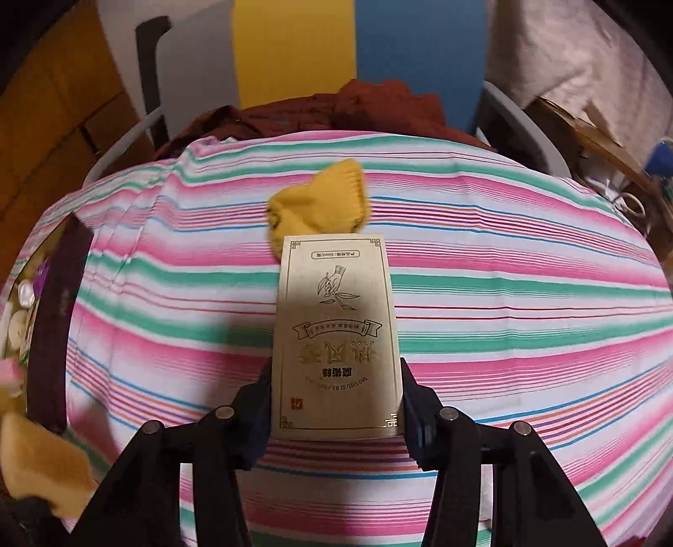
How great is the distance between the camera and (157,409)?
0.454 feet

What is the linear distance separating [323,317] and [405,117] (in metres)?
0.28

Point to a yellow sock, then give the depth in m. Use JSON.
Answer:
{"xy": [319, 202], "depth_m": 0.151}

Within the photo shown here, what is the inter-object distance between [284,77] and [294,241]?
767 millimetres

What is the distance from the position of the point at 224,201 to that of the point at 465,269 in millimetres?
227

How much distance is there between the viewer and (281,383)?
0.313ft

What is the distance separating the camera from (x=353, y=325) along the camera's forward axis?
0.345ft

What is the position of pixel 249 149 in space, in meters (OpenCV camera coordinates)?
(-0.106, -0.179, 0.272)

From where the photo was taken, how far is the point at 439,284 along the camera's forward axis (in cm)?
17.2

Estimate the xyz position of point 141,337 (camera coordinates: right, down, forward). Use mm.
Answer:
(-154, 34, 162)

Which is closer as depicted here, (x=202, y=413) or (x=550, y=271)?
(x=202, y=413)

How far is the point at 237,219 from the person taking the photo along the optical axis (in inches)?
8.42

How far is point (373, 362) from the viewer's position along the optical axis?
0.10 metres

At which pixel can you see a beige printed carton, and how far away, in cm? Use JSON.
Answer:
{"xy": [336, 336], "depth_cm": 10.3}

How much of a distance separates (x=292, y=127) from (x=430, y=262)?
1.808 ft

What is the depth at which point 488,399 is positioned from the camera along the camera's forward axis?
0.13 meters

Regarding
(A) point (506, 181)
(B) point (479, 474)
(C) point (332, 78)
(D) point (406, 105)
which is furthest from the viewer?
(C) point (332, 78)

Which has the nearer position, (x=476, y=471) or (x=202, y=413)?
(x=476, y=471)

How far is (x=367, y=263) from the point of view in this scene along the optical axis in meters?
0.12
